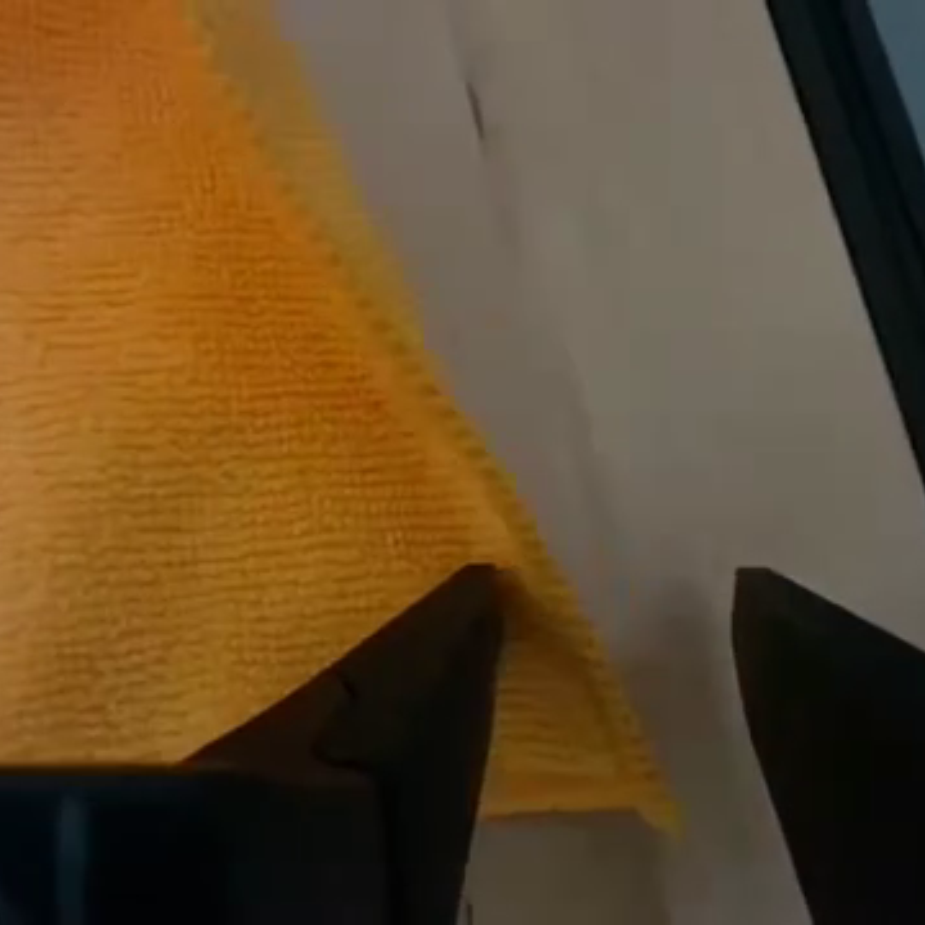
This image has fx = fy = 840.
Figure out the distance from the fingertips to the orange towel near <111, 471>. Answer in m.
Around 0.07 metres to the orange towel near <111, 471>.
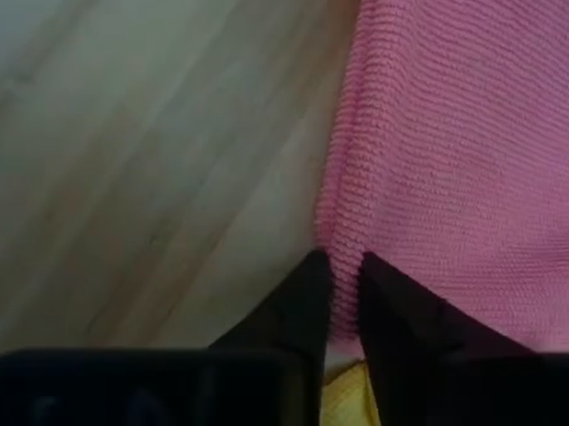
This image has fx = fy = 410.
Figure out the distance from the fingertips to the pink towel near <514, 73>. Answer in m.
Around 0.08 metres to the pink towel near <514, 73>.
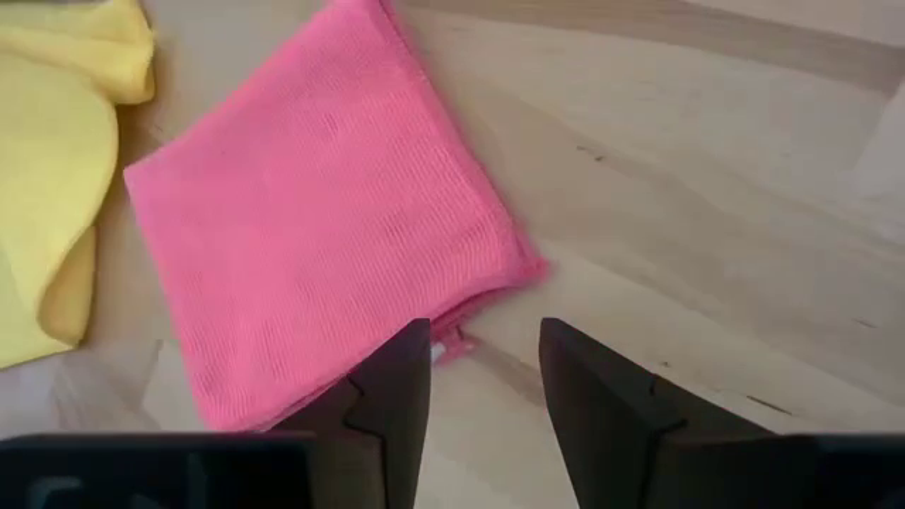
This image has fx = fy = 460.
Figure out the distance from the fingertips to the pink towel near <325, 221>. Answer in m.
Around 0.11 metres to the pink towel near <325, 221>.
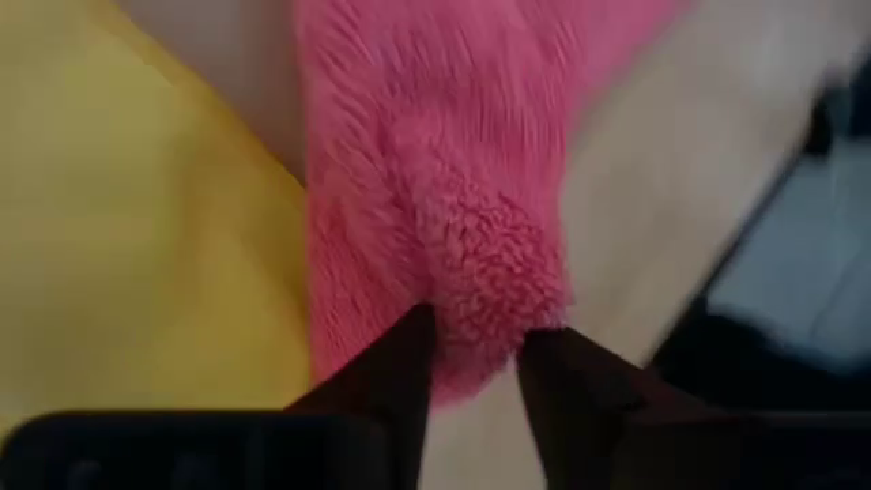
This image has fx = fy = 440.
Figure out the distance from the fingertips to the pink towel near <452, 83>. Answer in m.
Around 0.06 metres to the pink towel near <452, 83>.
